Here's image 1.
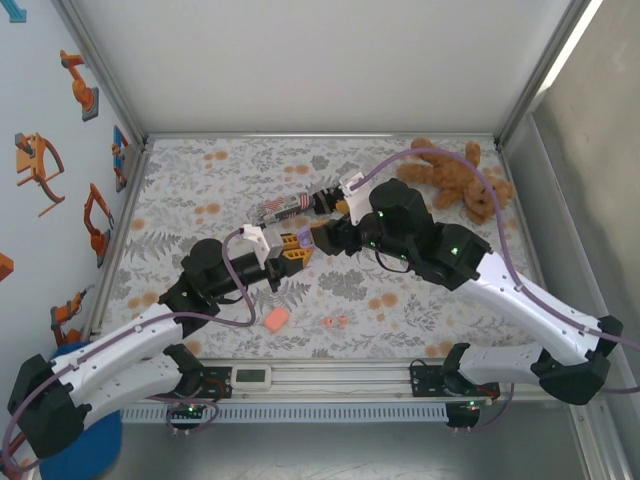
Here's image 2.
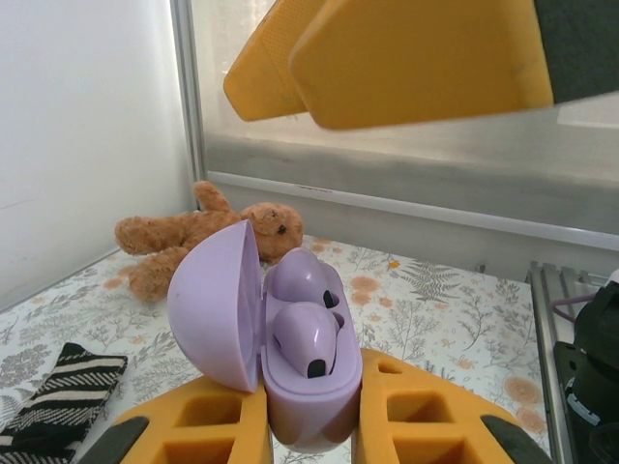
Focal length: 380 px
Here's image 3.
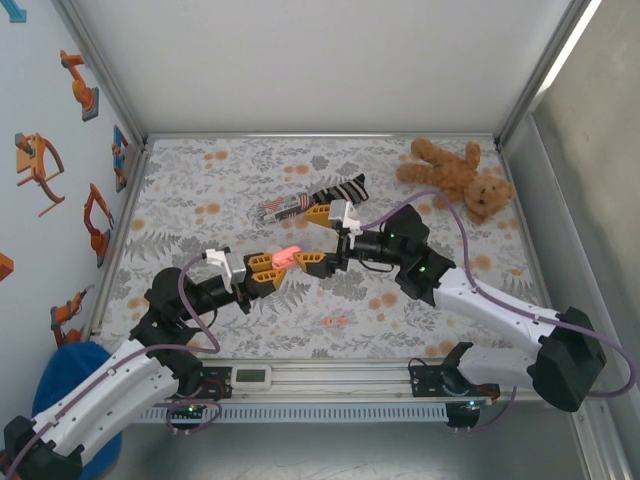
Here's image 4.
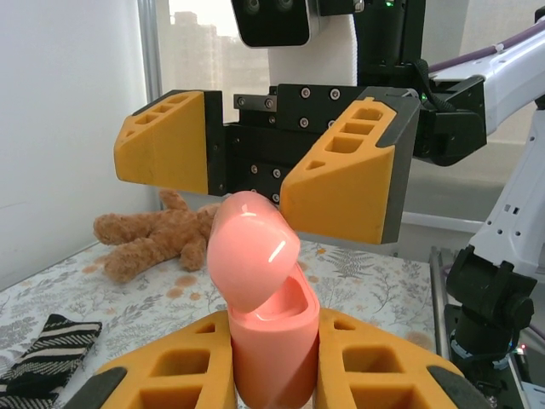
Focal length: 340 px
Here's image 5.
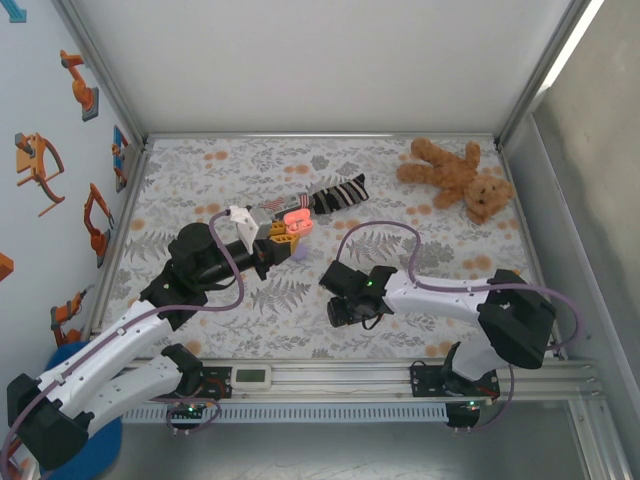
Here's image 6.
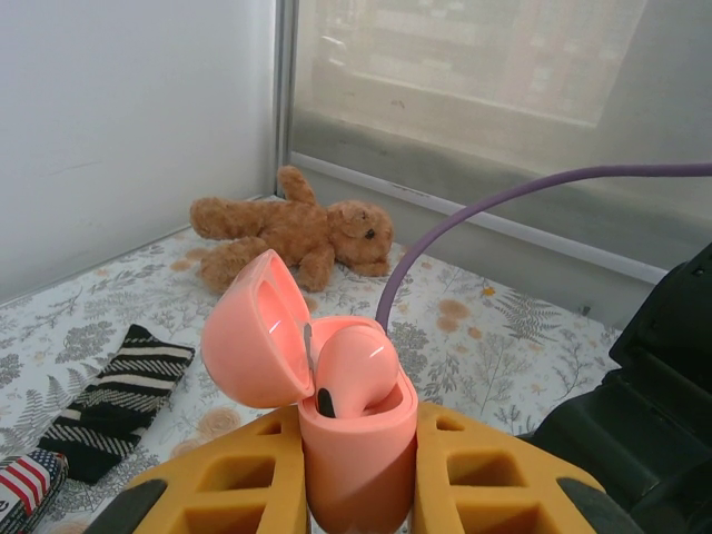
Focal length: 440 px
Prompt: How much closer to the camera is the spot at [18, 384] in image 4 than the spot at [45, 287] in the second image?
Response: 10.5 inches

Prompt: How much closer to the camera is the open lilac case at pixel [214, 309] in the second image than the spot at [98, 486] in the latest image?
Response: 11.7 inches

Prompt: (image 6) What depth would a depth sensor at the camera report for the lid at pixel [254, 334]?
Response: 2.6 inches

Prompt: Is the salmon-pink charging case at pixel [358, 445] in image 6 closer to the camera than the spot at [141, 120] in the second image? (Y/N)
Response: Y

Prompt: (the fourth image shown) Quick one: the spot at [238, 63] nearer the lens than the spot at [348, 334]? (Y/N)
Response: N

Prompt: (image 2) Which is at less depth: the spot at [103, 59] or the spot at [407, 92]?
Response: The spot at [407, 92]

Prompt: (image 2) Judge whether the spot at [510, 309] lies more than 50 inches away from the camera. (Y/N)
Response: N

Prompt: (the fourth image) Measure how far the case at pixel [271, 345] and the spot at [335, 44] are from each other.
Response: 5.9 inches

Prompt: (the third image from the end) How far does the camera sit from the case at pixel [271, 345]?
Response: 2.9 inches

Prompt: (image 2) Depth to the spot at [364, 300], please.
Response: 23.2 inches

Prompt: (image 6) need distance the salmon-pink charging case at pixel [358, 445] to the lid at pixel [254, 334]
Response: 1.0 inches

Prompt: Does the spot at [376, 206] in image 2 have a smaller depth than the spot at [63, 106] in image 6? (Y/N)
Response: N

